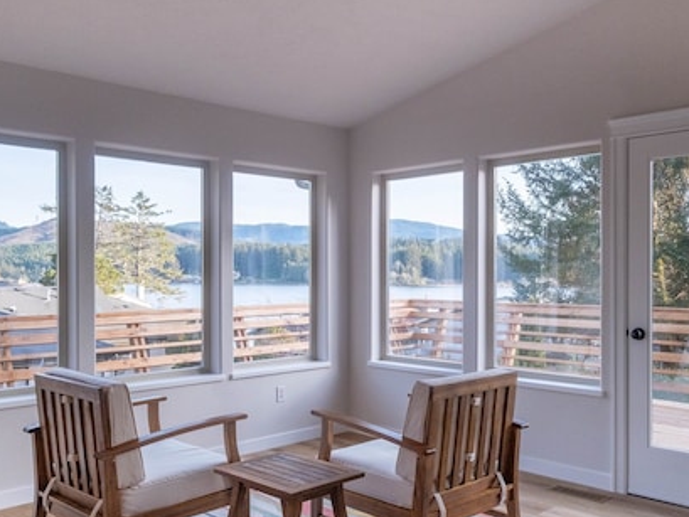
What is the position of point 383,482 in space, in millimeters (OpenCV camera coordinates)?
(158, 913, 2812)

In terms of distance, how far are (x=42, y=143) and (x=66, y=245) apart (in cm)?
59

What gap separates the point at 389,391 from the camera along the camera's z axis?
17.4 ft

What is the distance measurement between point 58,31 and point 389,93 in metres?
2.29

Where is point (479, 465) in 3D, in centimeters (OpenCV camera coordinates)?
(57, 88, 292)

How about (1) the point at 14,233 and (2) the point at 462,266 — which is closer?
(1) the point at 14,233

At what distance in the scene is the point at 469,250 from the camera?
484 centimetres

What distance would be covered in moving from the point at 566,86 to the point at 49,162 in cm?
312

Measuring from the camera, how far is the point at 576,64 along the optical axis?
4.27m

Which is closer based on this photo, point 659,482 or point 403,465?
point 403,465

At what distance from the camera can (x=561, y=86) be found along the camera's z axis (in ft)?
14.2

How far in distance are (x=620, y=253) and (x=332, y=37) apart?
6.87 ft

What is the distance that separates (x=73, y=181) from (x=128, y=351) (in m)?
1.10

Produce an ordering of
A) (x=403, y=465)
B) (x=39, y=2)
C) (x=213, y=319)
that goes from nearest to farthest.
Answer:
(x=403, y=465) < (x=39, y=2) < (x=213, y=319)

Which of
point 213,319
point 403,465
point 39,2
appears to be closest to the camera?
point 403,465

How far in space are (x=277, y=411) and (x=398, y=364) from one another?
0.98 meters

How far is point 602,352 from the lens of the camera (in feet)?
13.5

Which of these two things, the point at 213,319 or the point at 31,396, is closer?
the point at 31,396

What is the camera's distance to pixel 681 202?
3.82 metres

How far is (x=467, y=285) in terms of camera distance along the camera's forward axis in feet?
15.8

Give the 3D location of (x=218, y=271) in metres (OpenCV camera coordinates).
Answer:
(-0.88, 0.10, 4.85)

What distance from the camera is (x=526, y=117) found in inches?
177

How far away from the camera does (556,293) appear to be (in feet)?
14.6
